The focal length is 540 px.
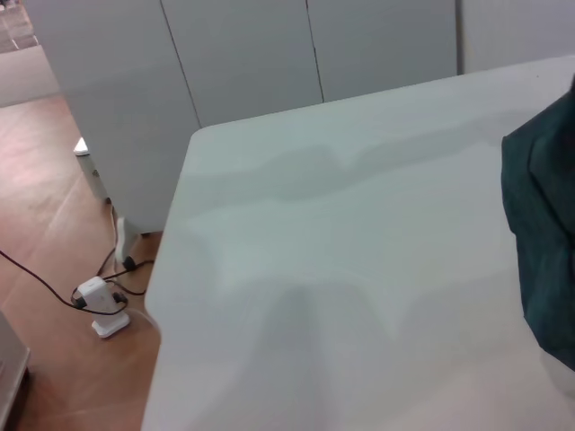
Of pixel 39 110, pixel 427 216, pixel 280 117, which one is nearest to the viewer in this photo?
pixel 427 216

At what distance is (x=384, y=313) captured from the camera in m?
0.40

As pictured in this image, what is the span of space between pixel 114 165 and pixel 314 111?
3.450ft

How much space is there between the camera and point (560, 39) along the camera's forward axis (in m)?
0.84

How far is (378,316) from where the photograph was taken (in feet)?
1.30

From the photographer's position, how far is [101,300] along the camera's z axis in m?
1.41

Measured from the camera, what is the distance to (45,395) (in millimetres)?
1293

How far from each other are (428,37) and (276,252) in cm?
102.0

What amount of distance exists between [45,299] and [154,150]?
53.7 cm

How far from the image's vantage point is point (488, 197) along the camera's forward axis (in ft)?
1.64

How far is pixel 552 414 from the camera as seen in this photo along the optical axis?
313mm

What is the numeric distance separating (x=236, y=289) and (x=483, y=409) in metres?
0.21

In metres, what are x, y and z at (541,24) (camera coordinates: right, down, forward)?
(0.397, -0.309, 0.880)

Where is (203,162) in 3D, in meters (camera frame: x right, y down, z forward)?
(-0.108, -0.066, 0.652)

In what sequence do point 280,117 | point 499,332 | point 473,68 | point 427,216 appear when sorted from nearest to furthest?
point 499,332 < point 427,216 < point 280,117 < point 473,68

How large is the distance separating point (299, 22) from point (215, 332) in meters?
1.08

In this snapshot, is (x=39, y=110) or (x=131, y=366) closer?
(x=131, y=366)

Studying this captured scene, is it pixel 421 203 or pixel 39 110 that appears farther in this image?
pixel 39 110

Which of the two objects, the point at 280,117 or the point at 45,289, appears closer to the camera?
the point at 280,117

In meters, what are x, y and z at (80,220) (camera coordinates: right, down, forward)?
(-0.733, 0.011, 1.885)

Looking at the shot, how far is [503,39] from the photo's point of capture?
3.421 ft

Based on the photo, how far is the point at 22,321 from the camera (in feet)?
5.00

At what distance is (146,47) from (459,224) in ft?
3.73
